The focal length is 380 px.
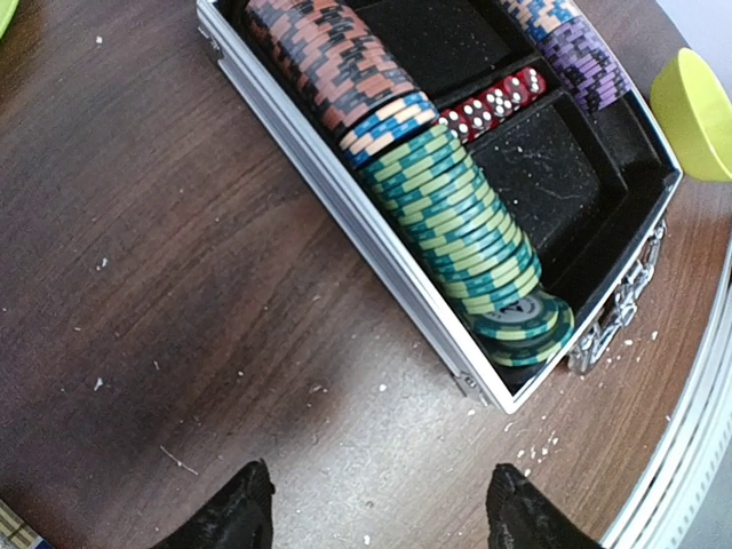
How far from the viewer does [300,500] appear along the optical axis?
141 mm

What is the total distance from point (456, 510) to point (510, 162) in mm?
172

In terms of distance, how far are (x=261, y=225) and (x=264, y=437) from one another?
84 millimetres

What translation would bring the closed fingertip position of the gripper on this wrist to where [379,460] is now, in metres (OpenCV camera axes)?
(0.000, 0.021, 0.059)

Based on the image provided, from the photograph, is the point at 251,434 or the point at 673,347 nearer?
the point at 251,434

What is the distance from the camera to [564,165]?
188mm

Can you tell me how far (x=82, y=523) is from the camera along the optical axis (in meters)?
0.11

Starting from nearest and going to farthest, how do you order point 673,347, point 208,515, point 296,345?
1. point 208,515
2. point 296,345
3. point 673,347

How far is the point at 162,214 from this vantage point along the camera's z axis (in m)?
0.14

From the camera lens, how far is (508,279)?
128 mm

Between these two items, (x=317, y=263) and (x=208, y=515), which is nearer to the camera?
(x=208, y=515)

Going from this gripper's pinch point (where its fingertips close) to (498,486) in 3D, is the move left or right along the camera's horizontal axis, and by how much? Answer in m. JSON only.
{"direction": "right", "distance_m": 0.030}

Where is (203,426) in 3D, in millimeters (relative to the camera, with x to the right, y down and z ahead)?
(-67, 55, 133)

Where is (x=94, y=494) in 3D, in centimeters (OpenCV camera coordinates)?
(-11.7, 8.7, 11.5)

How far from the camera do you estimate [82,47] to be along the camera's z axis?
0.408 feet

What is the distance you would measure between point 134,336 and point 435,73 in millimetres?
179

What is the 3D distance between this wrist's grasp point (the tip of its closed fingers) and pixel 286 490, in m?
0.07

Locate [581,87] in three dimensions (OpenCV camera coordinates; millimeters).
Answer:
(113, -109, 172)

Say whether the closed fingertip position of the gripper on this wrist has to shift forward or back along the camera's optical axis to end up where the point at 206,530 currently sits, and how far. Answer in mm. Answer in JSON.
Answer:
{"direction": "back", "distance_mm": 33}

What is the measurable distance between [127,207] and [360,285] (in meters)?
0.10

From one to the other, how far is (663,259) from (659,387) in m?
0.09

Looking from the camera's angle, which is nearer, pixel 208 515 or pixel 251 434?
pixel 208 515

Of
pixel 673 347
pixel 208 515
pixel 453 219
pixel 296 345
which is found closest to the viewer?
pixel 208 515

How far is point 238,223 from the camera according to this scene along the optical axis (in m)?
0.14

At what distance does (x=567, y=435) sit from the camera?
0.603 ft

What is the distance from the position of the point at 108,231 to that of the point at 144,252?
0.02 meters

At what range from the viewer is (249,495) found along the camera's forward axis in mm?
78
